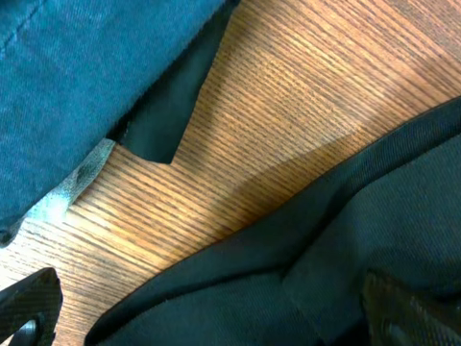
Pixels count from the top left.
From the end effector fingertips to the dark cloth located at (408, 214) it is 9.3 centimetres.
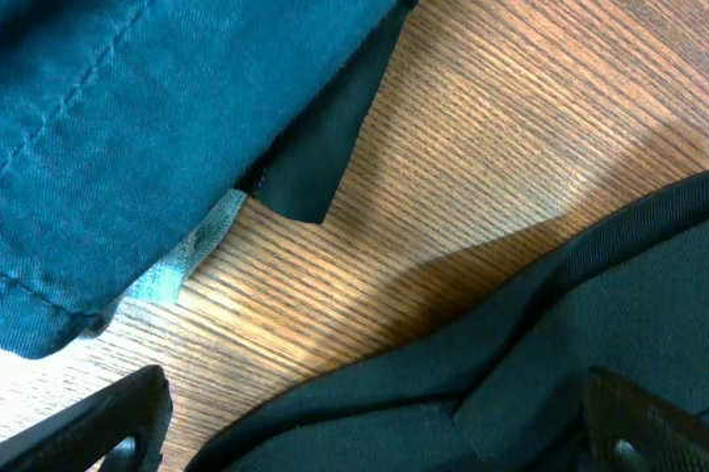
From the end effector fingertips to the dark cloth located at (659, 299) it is 9.7 centimetres.
